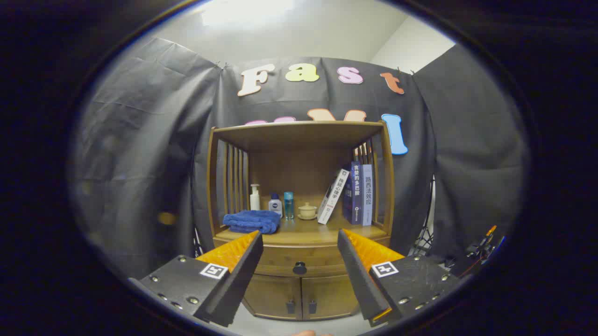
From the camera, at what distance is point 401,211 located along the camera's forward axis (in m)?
0.793

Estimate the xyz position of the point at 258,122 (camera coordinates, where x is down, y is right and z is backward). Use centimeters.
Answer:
(-36.5, -26.5, -85.2)

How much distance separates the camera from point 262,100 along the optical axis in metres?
0.869

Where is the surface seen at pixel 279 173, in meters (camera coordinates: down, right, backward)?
(-0.004, -0.111, -0.755)

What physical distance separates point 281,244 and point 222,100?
1.063 meters

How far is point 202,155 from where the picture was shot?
2.547ft

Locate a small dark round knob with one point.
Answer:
(299,268)

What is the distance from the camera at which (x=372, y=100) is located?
0.835 meters

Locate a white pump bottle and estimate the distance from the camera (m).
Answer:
[254,197], 0.662 m

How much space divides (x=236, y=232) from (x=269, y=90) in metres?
0.980

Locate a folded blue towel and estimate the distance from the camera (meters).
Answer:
(252, 220), 0.455 meters

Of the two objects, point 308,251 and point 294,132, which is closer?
point 308,251

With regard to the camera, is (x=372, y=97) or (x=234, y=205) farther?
(x=372, y=97)

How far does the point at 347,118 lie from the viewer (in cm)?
82.5

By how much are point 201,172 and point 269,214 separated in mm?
561

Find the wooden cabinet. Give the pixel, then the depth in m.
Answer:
(298,223), 0.587 m

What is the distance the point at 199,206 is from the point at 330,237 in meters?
0.771

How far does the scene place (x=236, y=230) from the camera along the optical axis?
448 millimetres

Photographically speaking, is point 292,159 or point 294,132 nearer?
point 294,132

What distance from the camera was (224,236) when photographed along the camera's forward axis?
0.409 meters

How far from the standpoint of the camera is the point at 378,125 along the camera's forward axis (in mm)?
406
